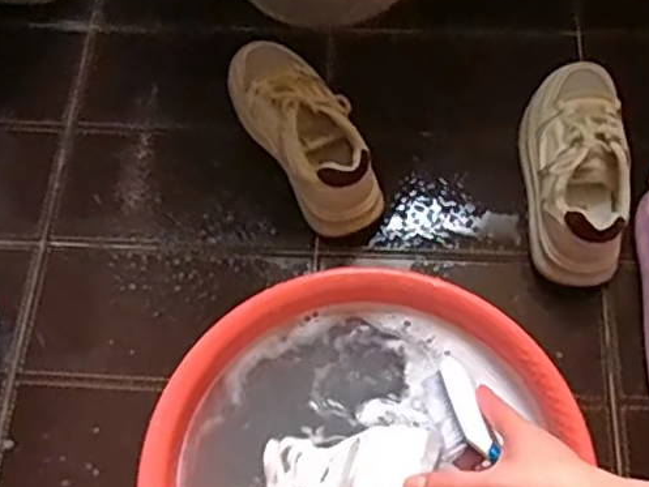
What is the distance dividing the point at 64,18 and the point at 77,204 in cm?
28.7

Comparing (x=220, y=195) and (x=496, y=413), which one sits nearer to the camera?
(x=496, y=413)

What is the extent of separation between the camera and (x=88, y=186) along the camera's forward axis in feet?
2.87

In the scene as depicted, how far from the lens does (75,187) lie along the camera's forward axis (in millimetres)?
873

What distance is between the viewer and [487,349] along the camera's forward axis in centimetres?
66.9

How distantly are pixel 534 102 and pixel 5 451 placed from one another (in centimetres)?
66.7

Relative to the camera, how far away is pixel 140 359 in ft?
2.58

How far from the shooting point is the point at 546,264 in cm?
77.9

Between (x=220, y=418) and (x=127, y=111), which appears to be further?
(x=127, y=111)

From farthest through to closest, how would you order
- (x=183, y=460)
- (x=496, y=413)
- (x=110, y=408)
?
(x=110, y=408) → (x=183, y=460) → (x=496, y=413)

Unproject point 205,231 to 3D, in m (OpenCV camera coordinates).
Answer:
(-0.131, -0.013, 0.844)

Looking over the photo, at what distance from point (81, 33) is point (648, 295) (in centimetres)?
75.9

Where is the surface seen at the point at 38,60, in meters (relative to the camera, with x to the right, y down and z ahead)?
(-0.374, -0.239, 1.010)

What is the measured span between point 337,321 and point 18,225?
556 mm

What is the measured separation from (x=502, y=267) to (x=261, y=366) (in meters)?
0.31

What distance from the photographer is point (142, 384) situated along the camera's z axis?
2.544 ft

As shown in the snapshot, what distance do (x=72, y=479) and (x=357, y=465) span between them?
363 mm

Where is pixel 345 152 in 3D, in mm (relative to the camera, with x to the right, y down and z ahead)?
(22, -96, 806)

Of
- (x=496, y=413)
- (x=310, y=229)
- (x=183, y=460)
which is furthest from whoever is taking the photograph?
(x=310, y=229)

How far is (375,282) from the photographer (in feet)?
2.27

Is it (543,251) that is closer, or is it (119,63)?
(543,251)

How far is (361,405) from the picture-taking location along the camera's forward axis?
2.200 feet

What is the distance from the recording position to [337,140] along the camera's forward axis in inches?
31.57
